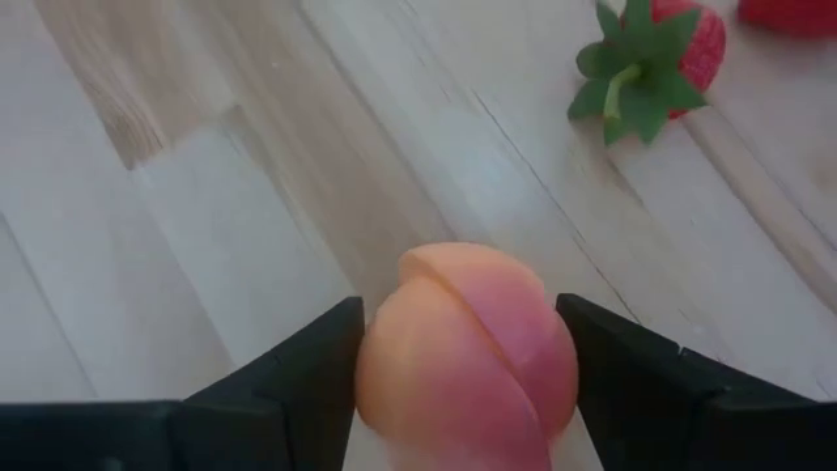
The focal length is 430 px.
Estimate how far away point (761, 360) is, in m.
0.122
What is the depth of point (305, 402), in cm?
6.8
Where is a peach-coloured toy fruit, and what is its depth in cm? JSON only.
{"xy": [466, 381], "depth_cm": 7.7}
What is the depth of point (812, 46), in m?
0.130
